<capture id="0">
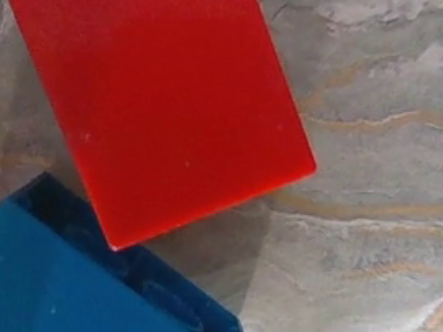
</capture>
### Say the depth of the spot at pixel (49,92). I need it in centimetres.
8.7 centimetres.

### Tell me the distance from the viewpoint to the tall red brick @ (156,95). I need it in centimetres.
8.8 centimetres.

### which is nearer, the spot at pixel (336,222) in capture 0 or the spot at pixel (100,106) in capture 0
The spot at pixel (100,106) in capture 0.

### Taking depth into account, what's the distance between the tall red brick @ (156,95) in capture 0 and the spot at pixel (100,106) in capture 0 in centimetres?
0.8 centimetres.

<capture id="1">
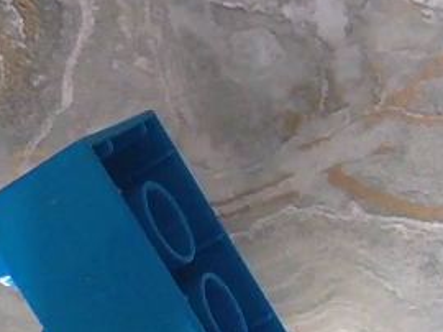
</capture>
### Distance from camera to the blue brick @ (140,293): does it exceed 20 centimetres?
Nope.

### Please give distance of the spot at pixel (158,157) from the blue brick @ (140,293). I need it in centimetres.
2.6 centimetres.

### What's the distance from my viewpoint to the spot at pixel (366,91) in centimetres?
11.5 centimetres.

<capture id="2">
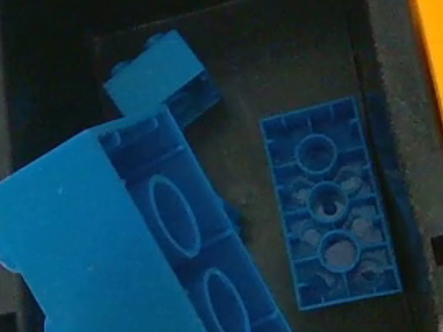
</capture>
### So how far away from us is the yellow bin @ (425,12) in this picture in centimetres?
15.9 centimetres.

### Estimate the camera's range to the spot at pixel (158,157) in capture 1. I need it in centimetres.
10.0 centimetres.

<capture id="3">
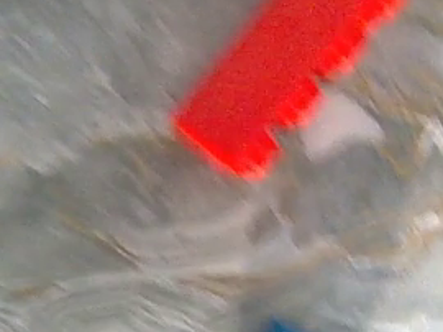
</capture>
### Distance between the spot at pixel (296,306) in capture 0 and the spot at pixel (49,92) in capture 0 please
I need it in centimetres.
6.7 centimetres.

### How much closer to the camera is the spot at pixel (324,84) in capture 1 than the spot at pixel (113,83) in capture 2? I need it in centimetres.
10.7 centimetres.

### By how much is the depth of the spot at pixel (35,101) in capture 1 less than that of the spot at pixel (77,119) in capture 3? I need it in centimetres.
5.3 centimetres.

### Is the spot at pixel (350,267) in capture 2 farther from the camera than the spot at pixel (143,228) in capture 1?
Yep.

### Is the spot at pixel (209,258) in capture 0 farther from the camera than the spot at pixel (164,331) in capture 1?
Yep.

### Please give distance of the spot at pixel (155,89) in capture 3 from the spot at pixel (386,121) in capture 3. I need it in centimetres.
6.3 centimetres.

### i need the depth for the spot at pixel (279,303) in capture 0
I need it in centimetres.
12.7 centimetres.

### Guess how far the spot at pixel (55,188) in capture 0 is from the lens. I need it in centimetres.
11.5 centimetres.

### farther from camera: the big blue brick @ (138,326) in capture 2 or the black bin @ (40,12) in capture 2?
The black bin.

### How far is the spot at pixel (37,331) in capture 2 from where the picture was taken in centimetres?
17.0 centimetres.

